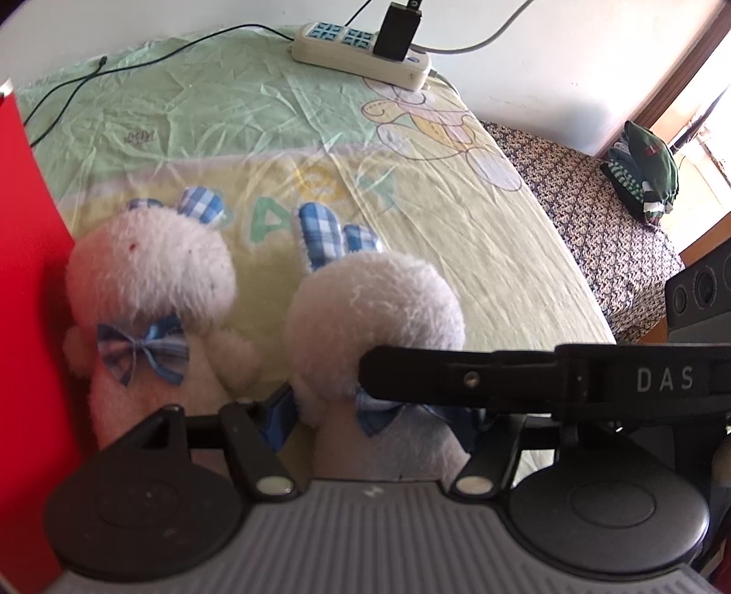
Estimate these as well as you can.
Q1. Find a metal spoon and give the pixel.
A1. not found

Q2. Tell me the distance from the viewpoint to the black adapter. Report lengths in centimeters.
A2. 27.8 centimeters

Q3. Checking: how far is the blue checked bow seen at [169, 351] from my camera right now (centimeters)?
A3. 11.2 centimeters

Q4. Find the real distance, not the image one, between the spot at pixel [509, 523] and the white power strip seen at [360, 57]. Report lengths in centimeters.
A4. 41.9 centimeters

